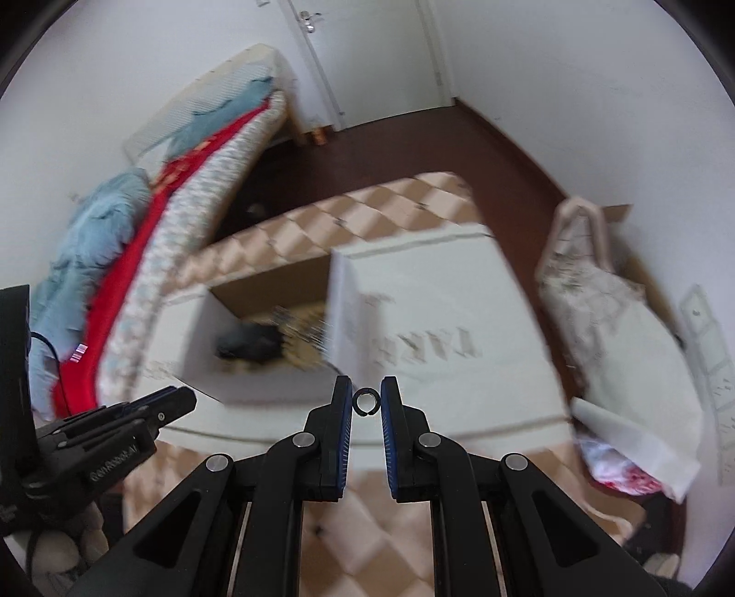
Q1. The box at (348, 298) is how far from the camera? A rough figure will do. Spell it out.
A1. Twenty-six centimetres.

Q2. Order pixel (469, 442) and pixel (436, 306) by distance to the camera: which is closest?
A2. Pixel (469, 442).

Q3. Does pixel (420, 215) appear closer to the camera than pixel (250, 289) in this picture?
A3. No.

Q4. Of pixel (354, 99) and pixel (317, 481), is the latter farther from the camera?
A4. No.

